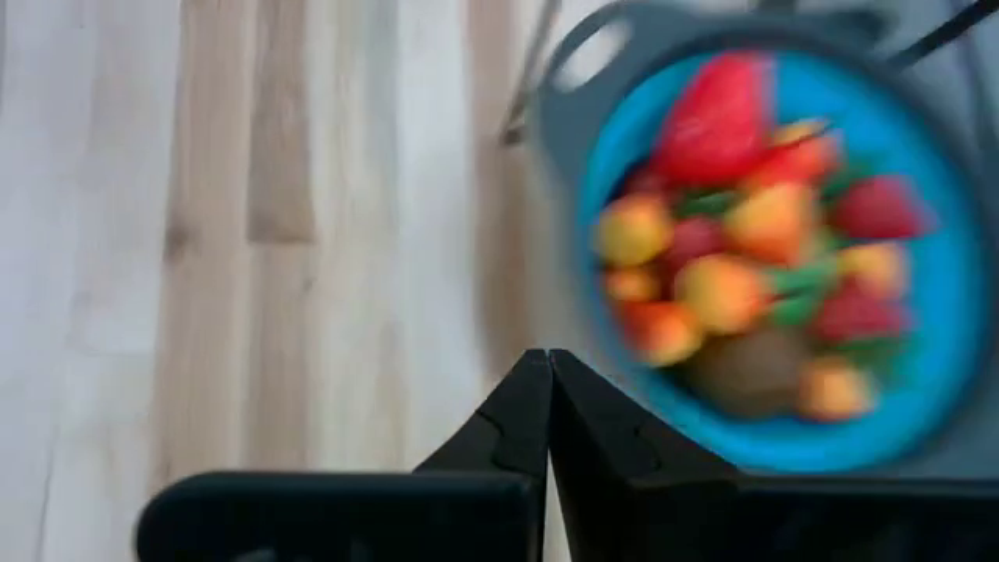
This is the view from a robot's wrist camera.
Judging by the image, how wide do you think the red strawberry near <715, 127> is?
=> About 4.3cm across.
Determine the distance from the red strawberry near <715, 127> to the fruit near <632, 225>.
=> About 5.4cm, straight-line.
